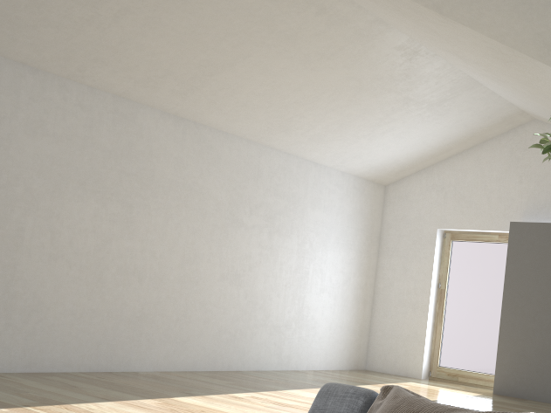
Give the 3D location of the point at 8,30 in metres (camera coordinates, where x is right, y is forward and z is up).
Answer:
(-2.19, 6.98, 1.45)

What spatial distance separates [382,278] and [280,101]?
3761 millimetres

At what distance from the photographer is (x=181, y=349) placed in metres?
8.78

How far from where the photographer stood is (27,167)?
749 cm

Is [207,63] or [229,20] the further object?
[207,63]

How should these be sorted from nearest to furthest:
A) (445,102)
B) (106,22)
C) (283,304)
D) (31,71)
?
1. (106,22)
2. (31,71)
3. (445,102)
4. (283,304)

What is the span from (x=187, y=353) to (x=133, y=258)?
1313 millimetres

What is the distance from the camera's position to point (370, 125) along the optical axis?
960 centimetres

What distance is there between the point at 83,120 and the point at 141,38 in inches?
43.4

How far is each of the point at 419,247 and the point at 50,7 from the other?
615 centimetres

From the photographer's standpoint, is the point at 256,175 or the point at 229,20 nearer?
the point at 229,20

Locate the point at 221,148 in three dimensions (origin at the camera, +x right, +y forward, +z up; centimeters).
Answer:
(-61, 920, 66)

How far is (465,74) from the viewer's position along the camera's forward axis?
872cm

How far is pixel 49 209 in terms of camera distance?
764 centimetres

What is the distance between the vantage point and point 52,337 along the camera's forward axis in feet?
25.1

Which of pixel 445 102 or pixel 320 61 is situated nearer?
pixel 320 61

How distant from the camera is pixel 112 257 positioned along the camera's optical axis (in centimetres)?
813

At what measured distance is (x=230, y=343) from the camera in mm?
9327

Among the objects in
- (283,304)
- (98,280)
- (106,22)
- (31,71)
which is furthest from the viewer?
(283,304)

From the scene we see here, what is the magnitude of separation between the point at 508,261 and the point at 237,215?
3494 millimetres

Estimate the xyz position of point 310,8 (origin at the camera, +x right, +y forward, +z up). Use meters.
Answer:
(0.33, 7.20, 1.79)

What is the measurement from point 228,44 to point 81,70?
138 centimetres

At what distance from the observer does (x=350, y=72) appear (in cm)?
836
